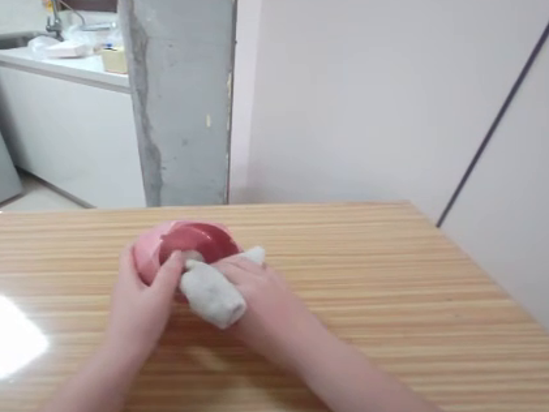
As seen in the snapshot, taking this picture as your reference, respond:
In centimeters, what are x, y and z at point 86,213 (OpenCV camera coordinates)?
(-27.7, 1.8, 55.2)

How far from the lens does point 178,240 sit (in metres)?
0.429

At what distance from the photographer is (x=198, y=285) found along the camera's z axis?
350 mm

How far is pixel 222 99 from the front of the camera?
67.2 centimetres

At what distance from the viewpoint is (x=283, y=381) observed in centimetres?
39.1

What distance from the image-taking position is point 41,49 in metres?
1.042

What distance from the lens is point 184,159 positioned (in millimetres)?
849

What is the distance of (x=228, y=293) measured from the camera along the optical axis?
336 mm

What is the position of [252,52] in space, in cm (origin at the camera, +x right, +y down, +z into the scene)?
(-3.7, -33.4, 64.7)

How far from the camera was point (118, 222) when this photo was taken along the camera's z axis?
0.564 m

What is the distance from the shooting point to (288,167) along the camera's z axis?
2.769 feet
